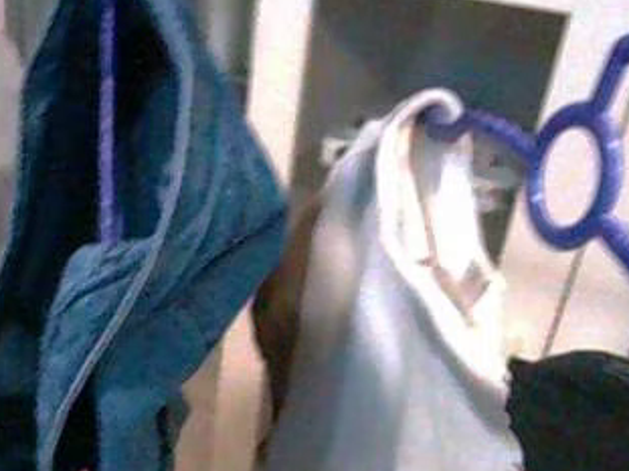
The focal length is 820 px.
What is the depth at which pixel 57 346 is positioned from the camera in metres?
0.236

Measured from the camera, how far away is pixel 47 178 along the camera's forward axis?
0.999 ft

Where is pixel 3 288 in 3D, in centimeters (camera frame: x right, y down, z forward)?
(-12.2, 2.0, 30.9)

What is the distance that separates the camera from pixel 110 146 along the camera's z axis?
0.294 metres

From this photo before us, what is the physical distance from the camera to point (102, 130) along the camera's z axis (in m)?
0.294

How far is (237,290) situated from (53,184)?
101mm

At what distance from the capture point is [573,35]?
69.4cm

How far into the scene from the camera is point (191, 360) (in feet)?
0.795

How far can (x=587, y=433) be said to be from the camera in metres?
0.090

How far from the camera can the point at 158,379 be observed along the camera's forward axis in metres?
0.237

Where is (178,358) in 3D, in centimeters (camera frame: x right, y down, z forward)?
(-4.0, 3.7, 24.0)

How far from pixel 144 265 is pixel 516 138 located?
157 mm

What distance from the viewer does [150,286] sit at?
0.755ft

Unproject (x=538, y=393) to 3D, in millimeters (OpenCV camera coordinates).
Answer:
(26, 19, 101)
